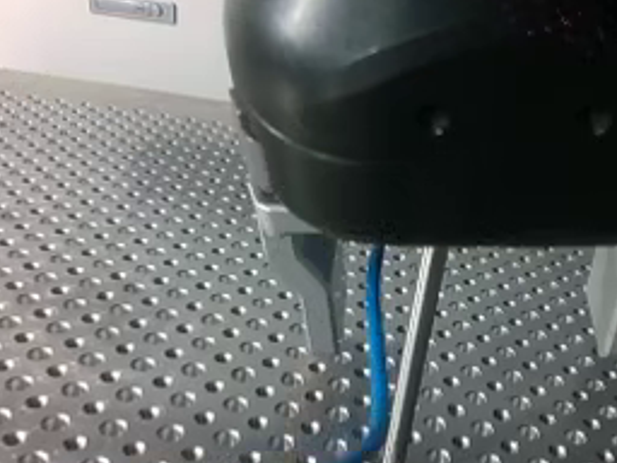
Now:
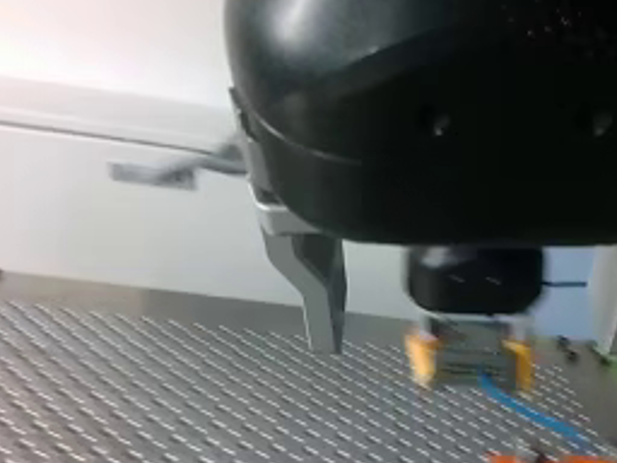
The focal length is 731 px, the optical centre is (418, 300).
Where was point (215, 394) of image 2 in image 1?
[181, 166]
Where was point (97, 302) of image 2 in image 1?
[64, 92]
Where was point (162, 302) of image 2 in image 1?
[131, 96]
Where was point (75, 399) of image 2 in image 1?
[37, 159]
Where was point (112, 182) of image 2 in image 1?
[89, 13]
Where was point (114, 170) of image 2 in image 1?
out of view
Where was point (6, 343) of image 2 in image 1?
out of view
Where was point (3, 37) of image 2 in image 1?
out of view
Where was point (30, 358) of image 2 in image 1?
out of view
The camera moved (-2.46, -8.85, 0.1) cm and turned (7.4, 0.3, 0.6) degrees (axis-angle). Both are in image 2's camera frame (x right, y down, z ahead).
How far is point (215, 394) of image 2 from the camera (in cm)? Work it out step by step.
In image 1: (181, 166)
Lens distortion: small
With the camera's turn undone = (181, 166) rotated by (-7.4, -0.3, -0.6) degrees = (179, 264)
Parallax in y = 264 - 394 = -130 px
Pixels from centre = 264 - 300 = -36 px
Depth = (focal length * move down - pixels from centre * move ahead) / parallax = (731 * (-8.85) - (-36) * 0.1) / (-130) = (-6469.35 - (-3.6)) / (-130) = -6465.75 / (-130) = 49.7 cm
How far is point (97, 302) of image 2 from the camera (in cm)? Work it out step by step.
In image 1: (64, 92)
Lens distortion: small
With the camera's turn undone = (64, 92) rotated by (-7.4, -0.3, -0.6) degrees = (67, 194)
Parallax in y = 194 - 302 = -108 px
Pixels from centre = 194 - 300 = -106 px
Depth = (focal length * move down - pixels from centre * move ahead) / parallax = (731 * (-8.85) - (-106) * 0.1) / (-108) = (-6469.35 - (-10.6)) / (-108) = -6458.75 / (-108) = 59.8 cm
